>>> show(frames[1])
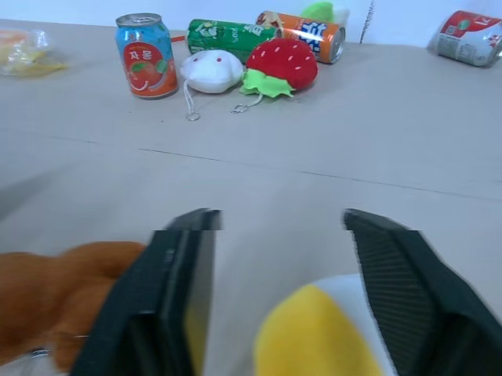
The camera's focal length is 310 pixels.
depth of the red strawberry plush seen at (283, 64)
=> roughly 38.3 cm
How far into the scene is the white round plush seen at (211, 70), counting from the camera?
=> roughly 37.8 cm
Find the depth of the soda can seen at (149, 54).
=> roughly 36.3 cm
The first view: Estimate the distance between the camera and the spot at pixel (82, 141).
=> roughly 32.7 cm
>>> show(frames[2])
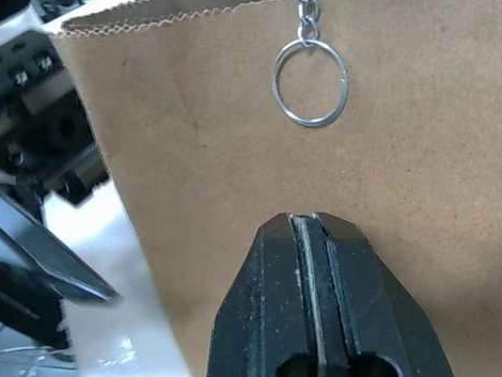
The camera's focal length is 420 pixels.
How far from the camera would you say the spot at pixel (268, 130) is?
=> roughly 9.8 cm
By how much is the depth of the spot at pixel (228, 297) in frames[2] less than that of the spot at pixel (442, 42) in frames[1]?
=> 40.9 cm
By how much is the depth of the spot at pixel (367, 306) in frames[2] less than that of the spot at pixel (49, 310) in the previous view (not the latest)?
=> 9.1 cm
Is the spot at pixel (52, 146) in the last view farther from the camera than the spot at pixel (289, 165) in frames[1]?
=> nope
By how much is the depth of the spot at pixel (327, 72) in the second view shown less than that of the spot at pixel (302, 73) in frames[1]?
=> 29.8 cm
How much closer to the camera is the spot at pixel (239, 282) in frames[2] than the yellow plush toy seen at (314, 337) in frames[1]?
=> 4.9 cm
